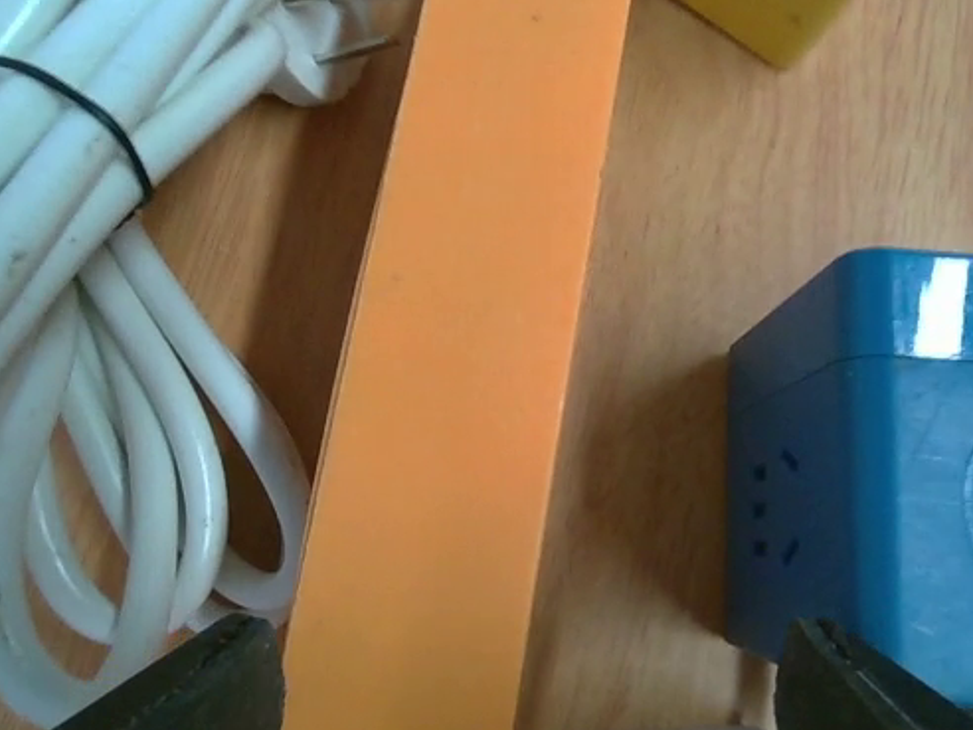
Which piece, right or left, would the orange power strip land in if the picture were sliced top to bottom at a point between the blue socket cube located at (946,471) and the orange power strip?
left

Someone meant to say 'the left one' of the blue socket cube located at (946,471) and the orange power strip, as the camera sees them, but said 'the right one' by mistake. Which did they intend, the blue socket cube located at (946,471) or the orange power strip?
the orange power strip

